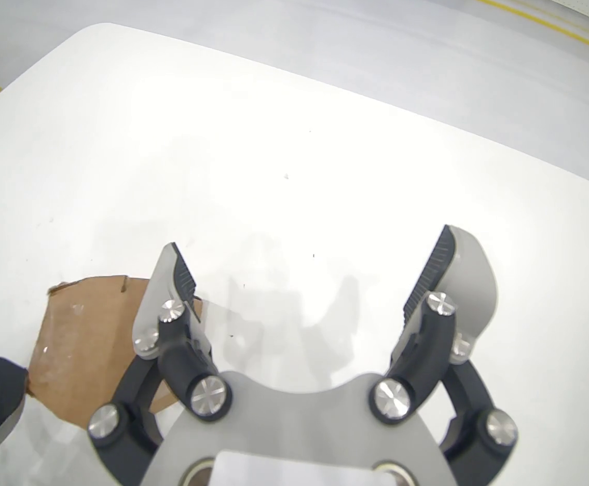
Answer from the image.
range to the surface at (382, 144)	0.331 m.
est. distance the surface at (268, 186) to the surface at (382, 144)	0.168 m.
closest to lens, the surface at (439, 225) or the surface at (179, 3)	The surface at (439, 225).
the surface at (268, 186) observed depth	0.302 m.
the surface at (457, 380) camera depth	0.078 m.
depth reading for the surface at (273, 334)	0.241 m.
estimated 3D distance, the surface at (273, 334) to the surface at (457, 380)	0.182 m.
